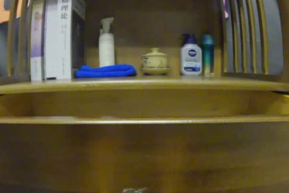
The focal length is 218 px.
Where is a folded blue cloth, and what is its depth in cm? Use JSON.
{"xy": [106, 71], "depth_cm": 49.4}
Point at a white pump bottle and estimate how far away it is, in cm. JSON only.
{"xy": [106, 44], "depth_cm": 57.2}
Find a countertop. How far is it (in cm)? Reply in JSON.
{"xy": [139, 86], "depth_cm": 29.8}
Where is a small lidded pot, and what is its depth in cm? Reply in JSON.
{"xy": [155, 61], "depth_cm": 55.5}
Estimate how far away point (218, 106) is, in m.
0.37
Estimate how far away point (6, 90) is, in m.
0.30
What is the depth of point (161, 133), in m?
0.13
